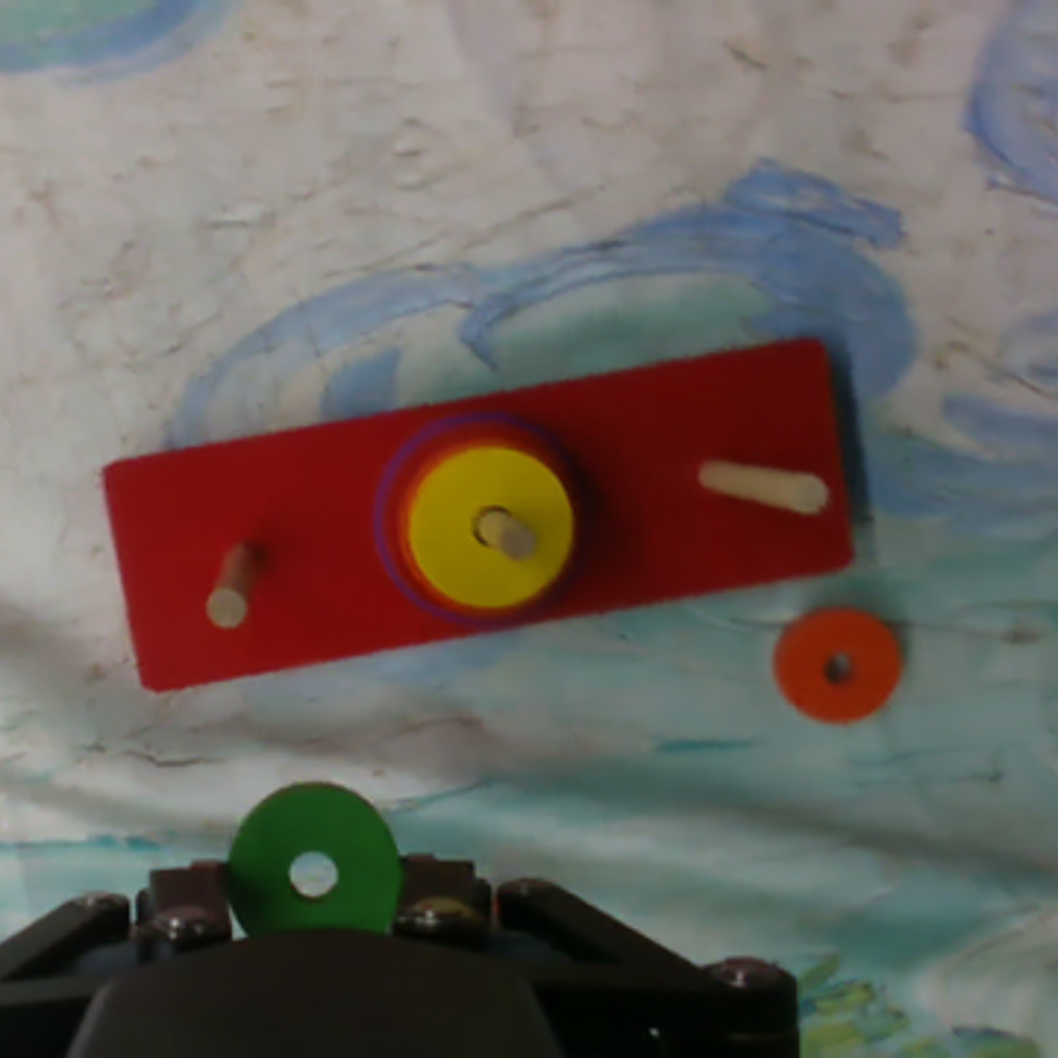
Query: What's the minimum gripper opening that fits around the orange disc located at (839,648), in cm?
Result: The orange disc located at (839,648) is approximately 3.1 centimetres in width.
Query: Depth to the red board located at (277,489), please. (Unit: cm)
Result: The red board located at (277,489) lies at roughly 32.6 centimetres from the camera.
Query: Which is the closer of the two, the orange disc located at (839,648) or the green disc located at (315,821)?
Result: Between the orange disc located at (839,648) and the green disc located at (315,821), the one that comes first in depth is the green disc.
